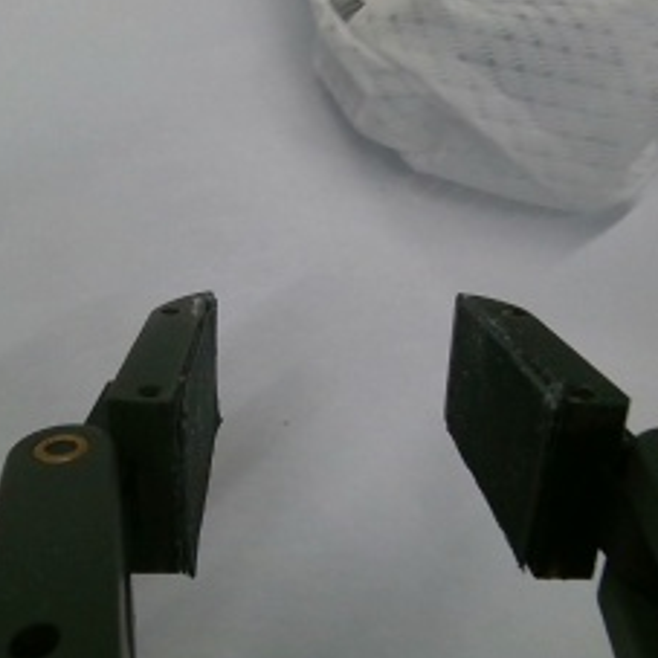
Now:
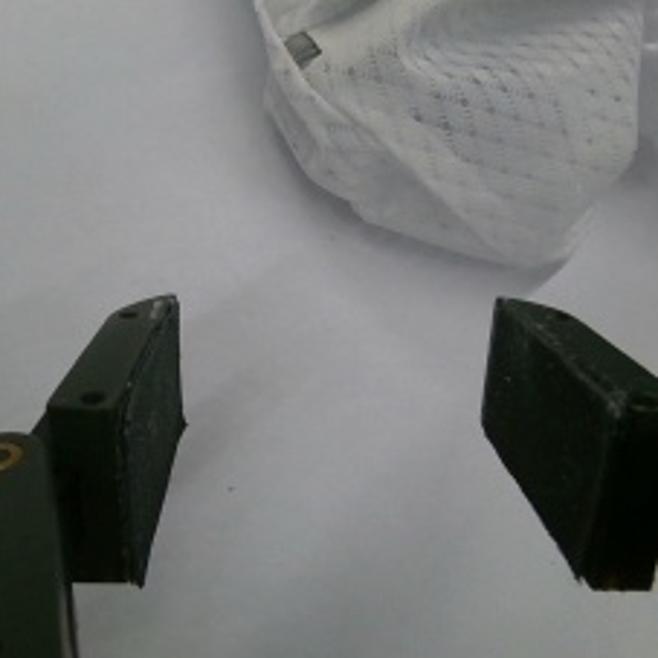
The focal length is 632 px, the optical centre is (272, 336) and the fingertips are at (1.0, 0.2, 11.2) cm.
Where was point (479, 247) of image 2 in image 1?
[535, 190]
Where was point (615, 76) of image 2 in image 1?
out of view
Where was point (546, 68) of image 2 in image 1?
out of view
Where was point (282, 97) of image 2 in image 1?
[328, 53]
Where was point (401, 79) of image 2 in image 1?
[443, 19]
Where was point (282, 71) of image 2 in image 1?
[327, 27]
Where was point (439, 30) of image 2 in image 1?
out of view
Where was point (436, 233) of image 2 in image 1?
[489, 178]
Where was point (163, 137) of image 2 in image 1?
[218, 104]
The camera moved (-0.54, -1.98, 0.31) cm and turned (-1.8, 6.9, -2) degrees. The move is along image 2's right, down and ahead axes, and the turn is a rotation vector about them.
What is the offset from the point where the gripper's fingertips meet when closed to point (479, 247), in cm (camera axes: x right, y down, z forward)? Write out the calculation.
In image 1: (535, 190)
Lens distortion: small
Corrected for the turn = (535, 190) rotated by (1.8, -6.9, 2) degrees = (456, 183)
Shift in y = 183 - 247 = -64 px
Pixels from centre = 183 - 336 = -153 px
Depth = (focal length × move down - pixels from centre × move ahead) / shift = (632 × (-1.98) - (-153) × 0.31) / (-64) = (-1251.36 - (-47.43)) / (-64) = -1203.93 / (-64) = 18.8 cm
Right of the camera = (x - centre x) × depth / focal length = (479 - 272) × 18.8 / 632 = 6.2 cm
Down from the camera = (y - centre y) × depth / focal length = (247 - 336) × 18.8 / 632 = -2.6 cm
From the fingertips = (right, down, depth) - fingertips = (6.2, -2.6, 18.8) - (1.0, 0.2, 11.2) = (5.2, -2.8, 7.6) cm
Between the fingers? no
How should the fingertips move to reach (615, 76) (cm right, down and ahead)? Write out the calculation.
In image 1: out of view, so can't triangulate
Depth ≈ 17.1 cm
Right of the camera = (x - centre x) × depth / focal length = (615 - 272) × 17.1 / 632 = 9.3 cm
Down from the camera = (y - centre y) × depth / focal length = (76 - 336) × 17.1 / 632 = -7.0 cm
From the fingertips = (right, down, depth) - fingertips = (9.3, -7.0, 17.1) - (1.0, 0.2, 11.2) = (8.3, -7.2, 5.9) cm
Between the fingers? no
